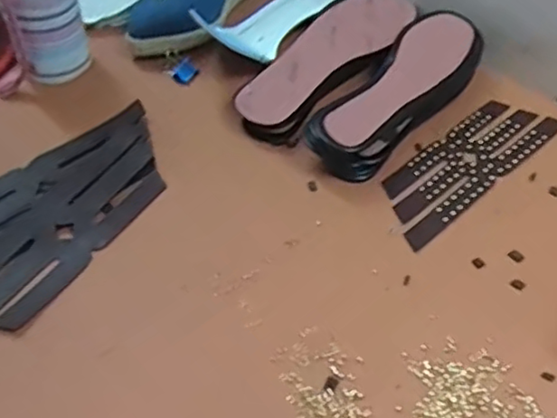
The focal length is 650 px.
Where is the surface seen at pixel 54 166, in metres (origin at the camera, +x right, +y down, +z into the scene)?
(-0.186, -0.035, 0.553)

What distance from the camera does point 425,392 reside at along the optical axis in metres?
0.446

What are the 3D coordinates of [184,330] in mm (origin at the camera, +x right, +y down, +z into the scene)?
(-67, 87, 475)

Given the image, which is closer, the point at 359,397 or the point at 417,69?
the point at 359,397

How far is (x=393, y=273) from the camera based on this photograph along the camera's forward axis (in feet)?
1.648

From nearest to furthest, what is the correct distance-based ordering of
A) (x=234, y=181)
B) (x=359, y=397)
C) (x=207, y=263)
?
1. (x=359, y=397)
2. (x=207, y=263)
3. (x=234, y=181)

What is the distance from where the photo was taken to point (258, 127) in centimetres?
57.5

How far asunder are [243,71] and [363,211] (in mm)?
187

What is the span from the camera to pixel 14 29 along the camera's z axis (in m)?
0.585

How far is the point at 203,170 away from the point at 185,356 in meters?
0.157

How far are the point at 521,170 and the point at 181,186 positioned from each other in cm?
29.8

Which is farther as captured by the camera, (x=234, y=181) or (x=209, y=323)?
(x=234, y=181)

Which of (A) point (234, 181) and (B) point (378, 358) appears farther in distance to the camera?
(A) point (234, 181)

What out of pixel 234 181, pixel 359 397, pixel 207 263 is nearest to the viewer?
pixel 359 397

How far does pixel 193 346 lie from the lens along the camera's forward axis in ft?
1.568

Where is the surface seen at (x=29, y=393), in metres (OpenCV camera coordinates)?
(-0.171, 0.127, 0.464)

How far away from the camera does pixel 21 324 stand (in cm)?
47.1

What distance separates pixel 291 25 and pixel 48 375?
1.304ft

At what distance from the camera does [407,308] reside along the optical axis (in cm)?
48.7

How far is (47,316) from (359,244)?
237 mm

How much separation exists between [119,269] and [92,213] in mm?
67

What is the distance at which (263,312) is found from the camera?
48.3cm

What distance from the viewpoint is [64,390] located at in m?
0.464
